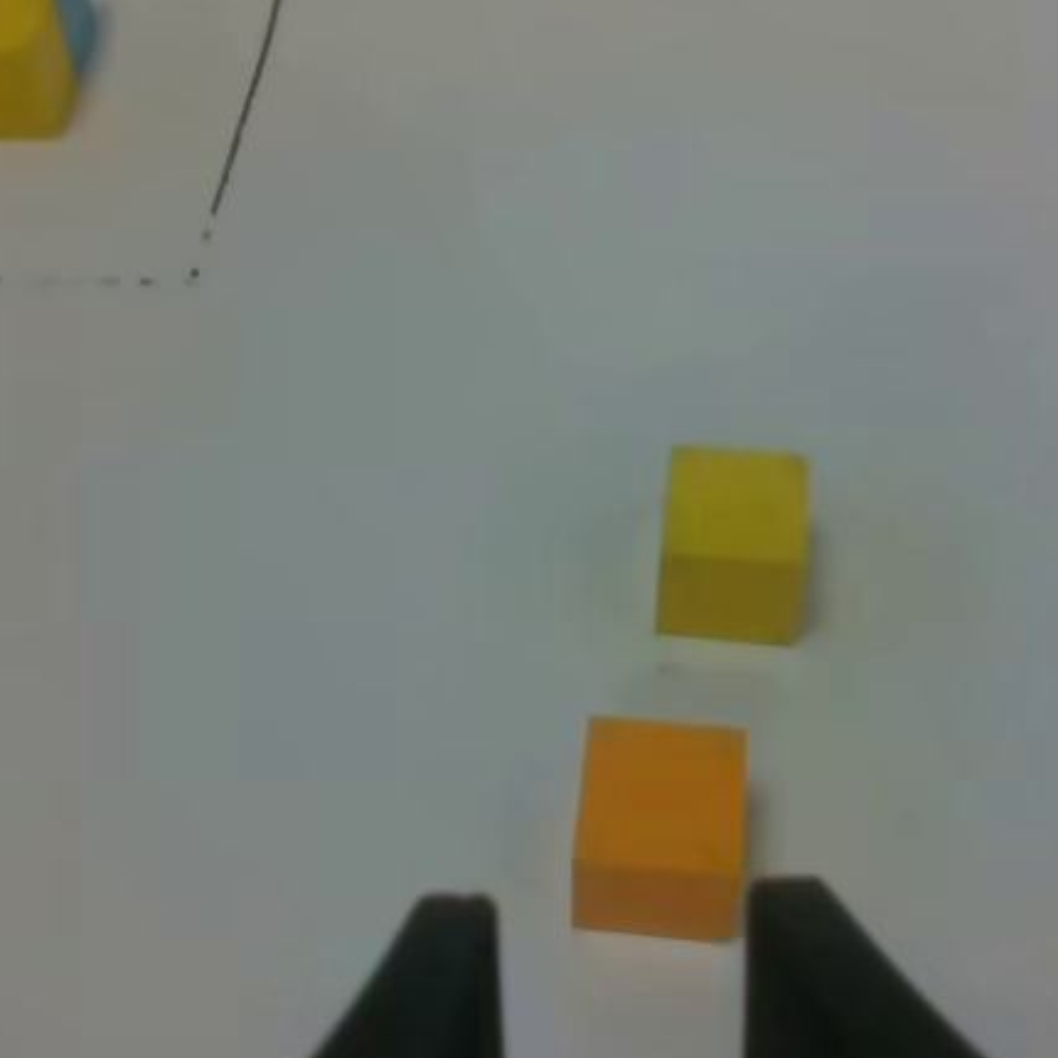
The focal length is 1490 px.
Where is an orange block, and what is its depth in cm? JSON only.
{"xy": [663, 827], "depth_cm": 36.2}
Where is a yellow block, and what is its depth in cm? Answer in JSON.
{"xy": [734, 542], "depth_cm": 41.3}
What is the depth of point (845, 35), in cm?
63.8
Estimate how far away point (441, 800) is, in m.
0.408
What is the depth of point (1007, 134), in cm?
59.5
